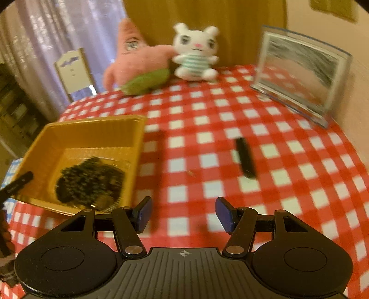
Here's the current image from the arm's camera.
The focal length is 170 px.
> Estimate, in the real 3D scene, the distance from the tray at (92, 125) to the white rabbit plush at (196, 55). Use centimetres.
Around 32.0 cm
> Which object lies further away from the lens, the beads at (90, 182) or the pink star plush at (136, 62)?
The pink star plush
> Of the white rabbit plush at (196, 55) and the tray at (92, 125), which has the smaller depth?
The tray
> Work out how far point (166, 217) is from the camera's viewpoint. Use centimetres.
Around 23.8 cm
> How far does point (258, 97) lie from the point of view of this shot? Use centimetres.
Around 37.6 cm
